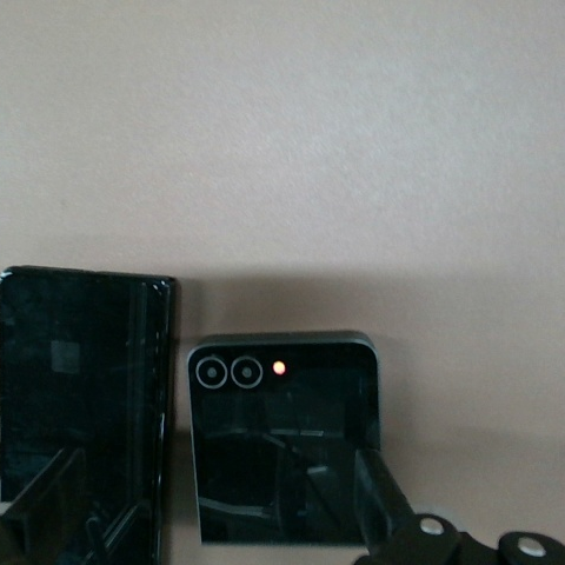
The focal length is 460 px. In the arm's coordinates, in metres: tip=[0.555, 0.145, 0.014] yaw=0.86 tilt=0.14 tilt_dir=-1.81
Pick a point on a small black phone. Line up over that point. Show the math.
Small black phone: at (281, 441)
Where the gripper would land: (224, 451)
Error right in the picture ~ 0.021 m
Error up in the picture ~ 0.005 m
Picture right, in the arm's axes = (cos(yaw), sin(yaw)) = (cos(0.86), sin(0.86)) = (0.652, 0.758)
Picture up, in the arm's axes = (-sin(yaw), cos(yaw)) = (-0.758, 0.652)
Move = error right * picture right + error up * picture up = 0.021 * (0.652, 0.758) + 0.005 * (-0.758, 0.652) = (0.010, 0.019) m
Target = tip + move = (0.555, 0.145) + (0.010, 0.019) = (0.565, 0.164) m
Length of the move = sqrt(0.010**2 + 0.019**2) = 0.021 m
Lined up already (within 0.02 m)? 0.021 >= 0.02, so no
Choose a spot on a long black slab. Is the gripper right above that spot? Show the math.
Long black slab: at (81, 399)
Where the gripper would land: (224, 451)
Error right in the picture ~ -0.058 m
Error up in the picture ~ 0.017 m
Picture right, in the arm's axes = (cos(yaw), sin(yaw)) = (cos(0.86), sin(0.86)) = (0.652, 0.758)
Picture up, in the arm's axes = (-sin(yaw), cos(yaw)) = (-0.758, 0.652)
Move = error right * picture right + error up * picture up = -0.058 * (0.652, 0.758) + 0.017 * (-0.758, 0.652) = (-0.051, -0.033) m
Target = tip + move = (0.555, 0.145) + (-0.051, -0.033) = (0.504, 0.112) m
Length of the move = sqrt((-0.051)**2 + (-0.033)**2) = 0.061 m
Lined up (within 0.02 m)? 0.061 >= 0.02, so no
